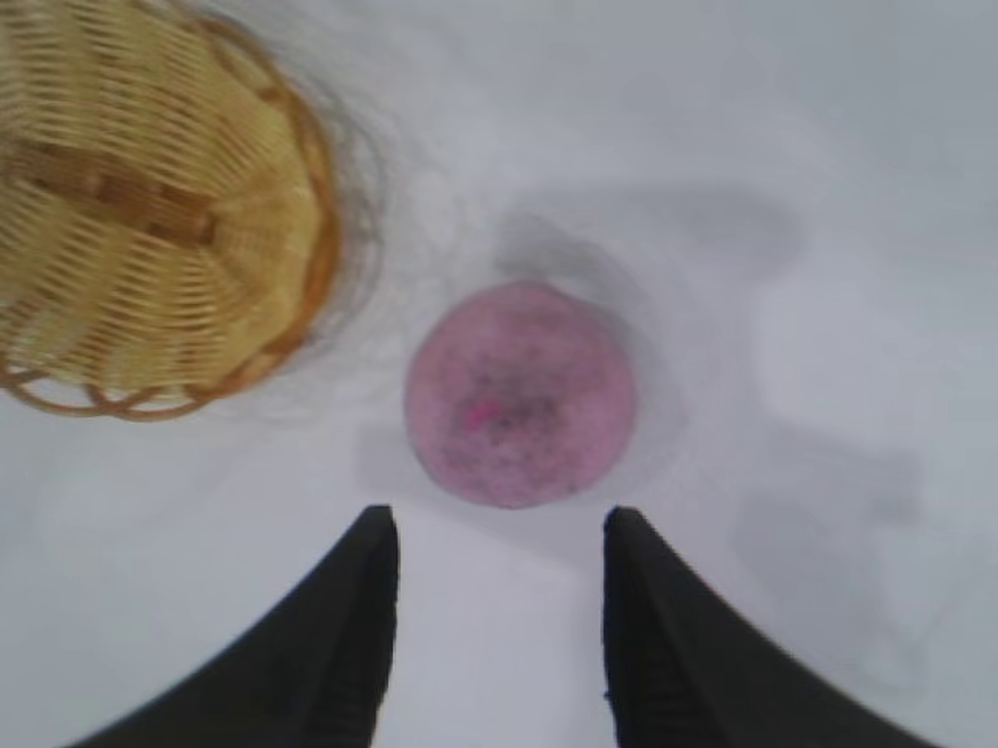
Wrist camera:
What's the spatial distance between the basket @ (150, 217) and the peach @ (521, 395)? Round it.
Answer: 13 centimeters.
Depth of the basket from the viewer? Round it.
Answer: 24 centimeters.
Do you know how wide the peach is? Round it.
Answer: 6 centimeters.
